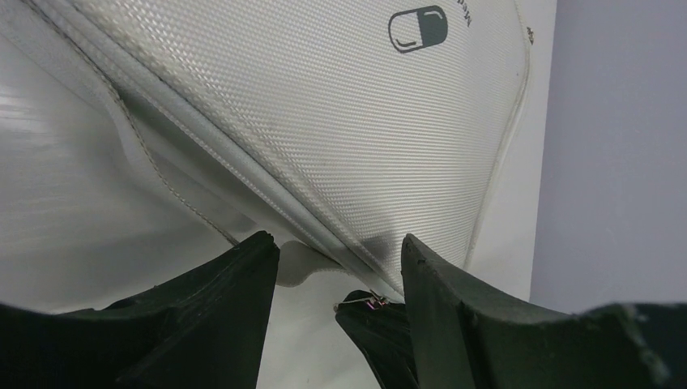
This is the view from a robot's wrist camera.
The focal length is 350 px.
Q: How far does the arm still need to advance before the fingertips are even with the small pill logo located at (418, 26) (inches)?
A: 3.8
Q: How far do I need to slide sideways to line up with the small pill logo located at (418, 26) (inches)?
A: right by 1.5
